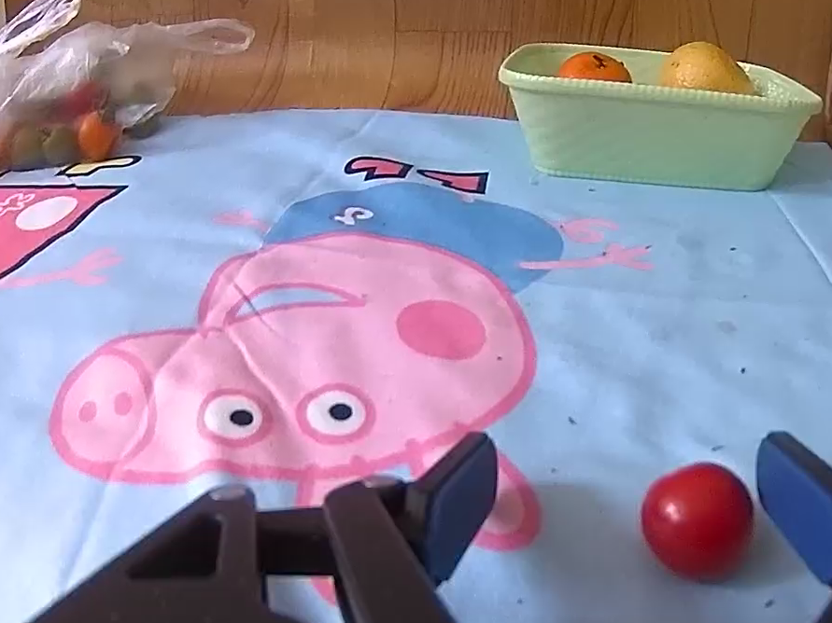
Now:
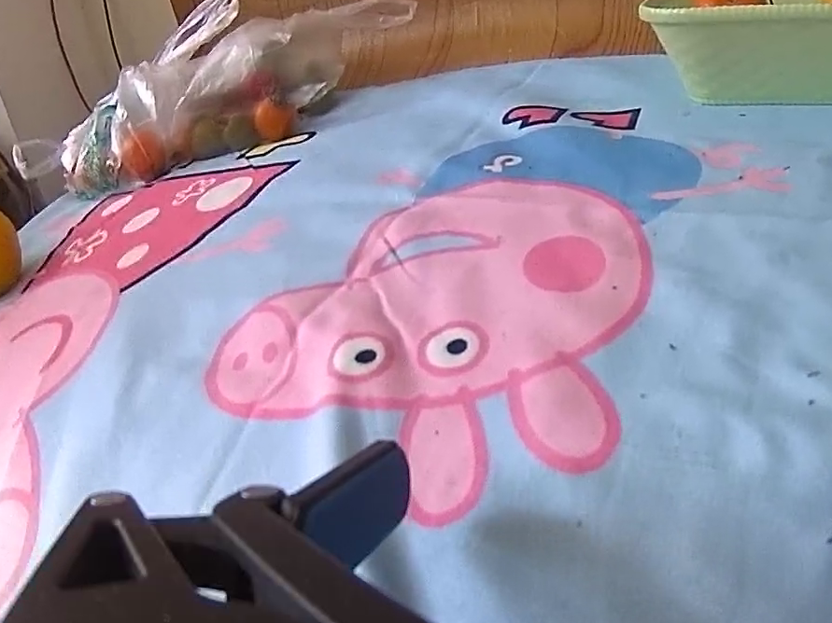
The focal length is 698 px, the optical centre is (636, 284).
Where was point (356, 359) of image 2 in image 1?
[231, 420]
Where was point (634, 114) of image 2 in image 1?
[482, 177]
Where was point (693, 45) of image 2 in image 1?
[552, 114]
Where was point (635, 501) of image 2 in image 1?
[572, 576]
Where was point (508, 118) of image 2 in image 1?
[351, 168]
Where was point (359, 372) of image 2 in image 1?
[238, 435]
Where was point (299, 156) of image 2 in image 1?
[125, 181]
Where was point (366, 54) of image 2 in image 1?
[193, 80]
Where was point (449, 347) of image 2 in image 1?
[332, 412]
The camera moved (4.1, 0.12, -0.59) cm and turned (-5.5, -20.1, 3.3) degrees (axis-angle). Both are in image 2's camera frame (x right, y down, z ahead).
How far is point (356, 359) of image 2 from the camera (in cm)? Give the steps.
Match in image 1: (231, 420)
Lens distortion: too large to triangulate
Depth ≈ 20.4 cm
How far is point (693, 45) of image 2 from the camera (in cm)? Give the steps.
Match in image 1: (552, 114)
Lens distortion: too large to triangulate
Depth ≈ 32.9 cm
